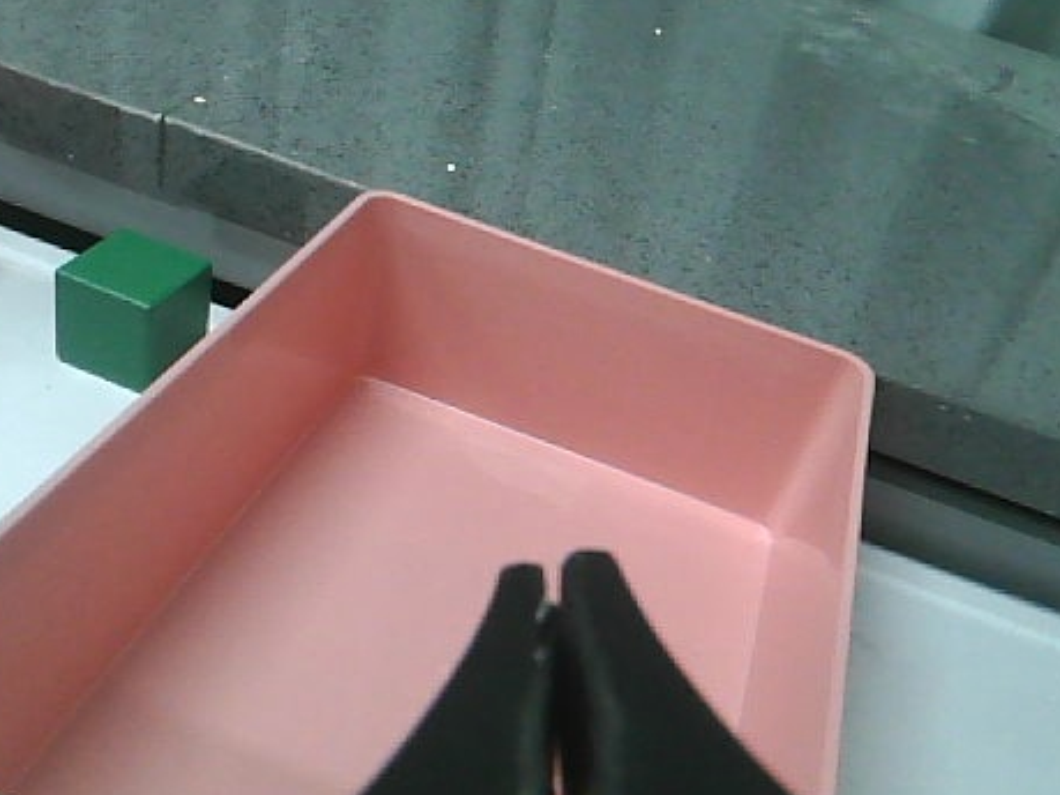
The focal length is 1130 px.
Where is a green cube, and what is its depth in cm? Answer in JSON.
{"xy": [132, 292], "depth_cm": 50.5}
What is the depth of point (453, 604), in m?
0.456
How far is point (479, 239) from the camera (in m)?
0.510
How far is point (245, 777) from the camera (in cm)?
37.5
